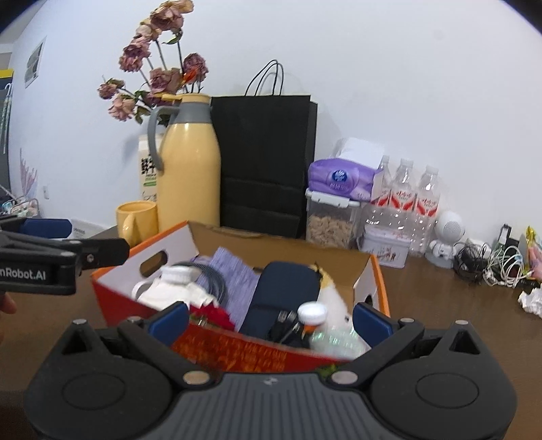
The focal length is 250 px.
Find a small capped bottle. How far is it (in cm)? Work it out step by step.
Location: (314, 313)
Endpoints: (299, 321), (327, 313)
Span in pixels = sqrt((327 - 299)^2 + (321 - 313)^2) = 29 px
Real span ≈ 2.8 cm
Depth = focal length * real span / span in pixels = 250 * 2.8 / 29 = 24.1 cm
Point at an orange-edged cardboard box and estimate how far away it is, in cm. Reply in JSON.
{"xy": [380, 281], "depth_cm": 29.3}
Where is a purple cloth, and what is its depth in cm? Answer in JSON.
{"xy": [233, 277], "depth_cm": 34.7}
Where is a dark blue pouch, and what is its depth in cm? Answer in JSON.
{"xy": [285, 288], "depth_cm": 27.7}
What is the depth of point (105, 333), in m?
0.075
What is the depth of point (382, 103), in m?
0.495
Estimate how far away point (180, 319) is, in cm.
11.4
